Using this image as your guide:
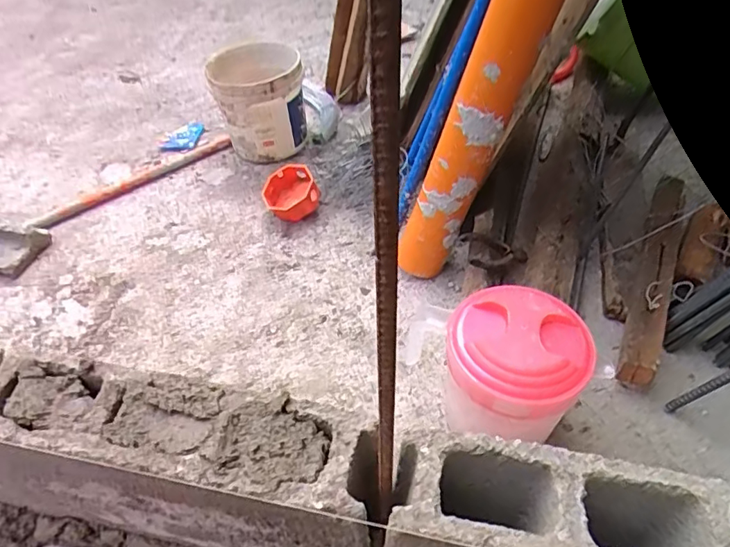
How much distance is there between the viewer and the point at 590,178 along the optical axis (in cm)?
100.1

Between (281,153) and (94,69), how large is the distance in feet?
2.384

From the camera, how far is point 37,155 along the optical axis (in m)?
1.312

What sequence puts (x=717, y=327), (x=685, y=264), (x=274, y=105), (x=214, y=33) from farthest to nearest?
(x=214, y=33), (x=274, y=105), (x=685, y=264), (x=717, y=327)

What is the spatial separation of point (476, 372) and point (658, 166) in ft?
2.304

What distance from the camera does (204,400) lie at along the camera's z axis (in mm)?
487

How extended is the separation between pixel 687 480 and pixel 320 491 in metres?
0.299

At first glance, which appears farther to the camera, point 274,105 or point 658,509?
point 274,105

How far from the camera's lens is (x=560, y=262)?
2.849 feet

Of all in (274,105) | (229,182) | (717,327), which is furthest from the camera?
(229,182)

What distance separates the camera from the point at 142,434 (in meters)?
0.473

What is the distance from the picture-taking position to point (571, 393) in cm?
57.2

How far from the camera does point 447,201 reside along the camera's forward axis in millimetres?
796

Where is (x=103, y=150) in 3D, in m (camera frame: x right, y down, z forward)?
(-0.622, -0.292, 1.273)

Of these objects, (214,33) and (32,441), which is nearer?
(32,441)

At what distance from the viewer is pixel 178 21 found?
4.720 ft

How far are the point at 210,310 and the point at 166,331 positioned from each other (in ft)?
0.250

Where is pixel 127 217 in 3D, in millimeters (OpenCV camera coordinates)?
(-481, -113, 1083)

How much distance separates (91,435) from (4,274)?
664 millimetres

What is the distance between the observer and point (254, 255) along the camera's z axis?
3.209ft

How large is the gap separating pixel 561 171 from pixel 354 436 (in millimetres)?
744

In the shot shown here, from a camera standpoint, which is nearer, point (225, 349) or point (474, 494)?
point (474, 494)

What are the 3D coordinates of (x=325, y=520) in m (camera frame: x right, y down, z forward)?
(-0.032, 0.200, 0.433)
